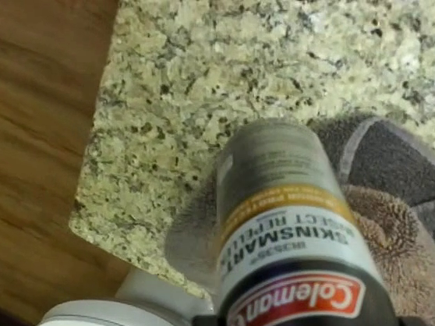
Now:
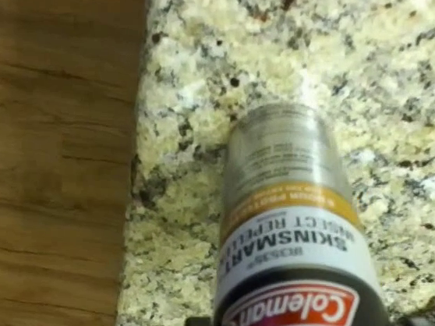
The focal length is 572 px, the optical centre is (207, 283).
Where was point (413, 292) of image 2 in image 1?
[302, 108]
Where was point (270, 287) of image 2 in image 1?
moved
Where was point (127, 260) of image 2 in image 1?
[113, 37]
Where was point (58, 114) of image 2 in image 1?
hidden
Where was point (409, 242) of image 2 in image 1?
[303, 62]
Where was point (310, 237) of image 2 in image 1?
moved
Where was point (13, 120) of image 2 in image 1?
[103, 32]
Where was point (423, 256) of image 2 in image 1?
[312, 78]
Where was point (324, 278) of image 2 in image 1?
moved
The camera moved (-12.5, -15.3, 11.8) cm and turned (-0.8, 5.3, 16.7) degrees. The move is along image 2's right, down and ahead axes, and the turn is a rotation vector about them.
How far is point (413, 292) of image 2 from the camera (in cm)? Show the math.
In image 1: (302, 108)
Lens distortion: small
Without the rotation = (302, 108) rotated by (0.8, -5.3, -16.7) degrees = (194, 88)
Parallax in x = 194 - 413 = -219 px
Pixels from centre = 194 - 207 = -13 px
Depth = (focal length · move right - pixels from centre · move ahead) / parallax = (572 · (-12.5) - (-13) · 11.8) / (-219) = (-7150 - (-153.4)) / (-219) = -6996.6 / (-219) = 31.9 cm
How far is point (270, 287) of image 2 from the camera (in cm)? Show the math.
In image 1: it moved, so can't triangulate
Estimated depth ≈ 15.9 cm
